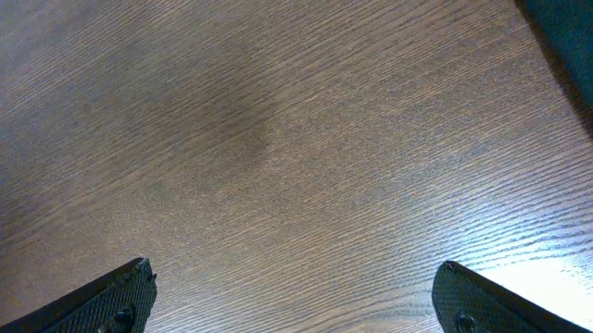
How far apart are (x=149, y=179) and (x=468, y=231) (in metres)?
0.234

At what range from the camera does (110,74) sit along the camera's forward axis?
0.238 m

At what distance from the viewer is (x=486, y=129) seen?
0.639 ft

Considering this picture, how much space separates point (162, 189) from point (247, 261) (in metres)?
0.086

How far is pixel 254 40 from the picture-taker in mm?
219

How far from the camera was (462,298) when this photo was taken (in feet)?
0.262

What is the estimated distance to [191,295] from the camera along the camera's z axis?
0.756 feet

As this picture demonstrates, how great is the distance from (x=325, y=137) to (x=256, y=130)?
0.166 feet

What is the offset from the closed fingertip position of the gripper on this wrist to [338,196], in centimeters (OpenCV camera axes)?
(3.2, -1.3, 11.6)

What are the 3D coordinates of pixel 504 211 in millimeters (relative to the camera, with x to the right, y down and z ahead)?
(137, 30, 194)

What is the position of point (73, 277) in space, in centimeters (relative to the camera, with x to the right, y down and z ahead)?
(-18.3, 9.3, 24.7)

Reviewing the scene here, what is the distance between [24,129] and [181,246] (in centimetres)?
17.0

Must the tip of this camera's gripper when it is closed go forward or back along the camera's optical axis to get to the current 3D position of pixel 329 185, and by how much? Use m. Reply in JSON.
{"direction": "forward", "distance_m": 0.117}

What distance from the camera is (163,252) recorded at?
23.4cm

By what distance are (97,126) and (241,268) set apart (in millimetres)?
162

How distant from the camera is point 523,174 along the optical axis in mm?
192

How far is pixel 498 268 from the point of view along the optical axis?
0.641 ft

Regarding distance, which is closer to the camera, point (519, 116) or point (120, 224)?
point (519, 116)

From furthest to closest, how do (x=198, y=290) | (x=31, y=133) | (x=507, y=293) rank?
(x=31, y=133)
(x=198, y=290)
(x=507, y=293)

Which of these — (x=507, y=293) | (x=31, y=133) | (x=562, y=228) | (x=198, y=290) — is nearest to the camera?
(x=507, y=293)

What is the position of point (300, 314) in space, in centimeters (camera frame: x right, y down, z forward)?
(0.5, 10.8, 21.7)

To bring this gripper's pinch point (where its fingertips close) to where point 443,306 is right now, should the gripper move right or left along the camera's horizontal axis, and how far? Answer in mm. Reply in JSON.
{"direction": "right", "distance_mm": 45}

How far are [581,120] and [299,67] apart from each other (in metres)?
0.182

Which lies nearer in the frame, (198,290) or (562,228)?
(562,228)

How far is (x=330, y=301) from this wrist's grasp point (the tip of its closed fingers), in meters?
0.137

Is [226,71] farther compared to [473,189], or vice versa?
[226,71]

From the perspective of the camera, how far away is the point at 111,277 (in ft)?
0.250
